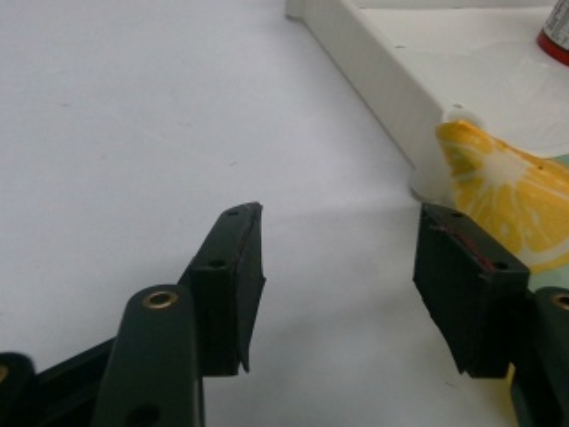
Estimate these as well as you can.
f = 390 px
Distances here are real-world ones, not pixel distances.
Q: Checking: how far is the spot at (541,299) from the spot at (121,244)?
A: ~12.3 centimetres
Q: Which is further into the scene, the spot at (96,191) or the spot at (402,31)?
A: The spot at (402,31)
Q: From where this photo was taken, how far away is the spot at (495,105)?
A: ~21.8 centimetres
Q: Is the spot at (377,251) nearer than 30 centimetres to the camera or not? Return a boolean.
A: True
